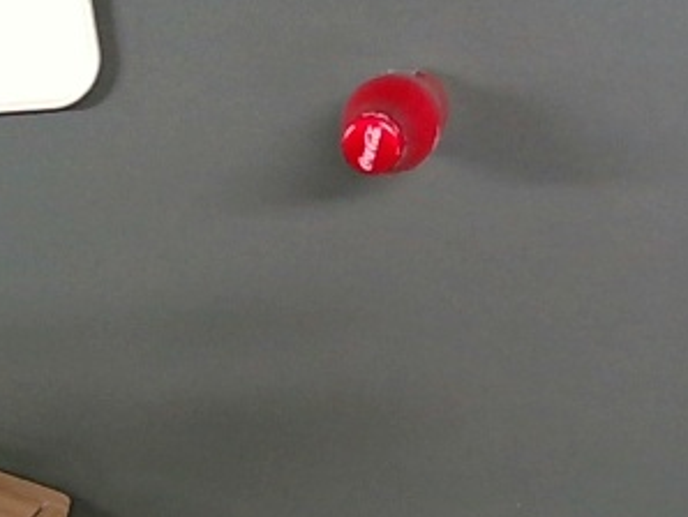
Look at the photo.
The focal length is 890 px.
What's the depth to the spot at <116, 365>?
Approx. 65.7 cm
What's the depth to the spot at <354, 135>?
Approx. 44.7 cm
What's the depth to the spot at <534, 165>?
Approx. 56.8 cm
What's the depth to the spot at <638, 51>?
Approx. 53.7 cm
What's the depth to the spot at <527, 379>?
Approx. 61.2 cm
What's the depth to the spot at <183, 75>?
Approx. 59.4 cm
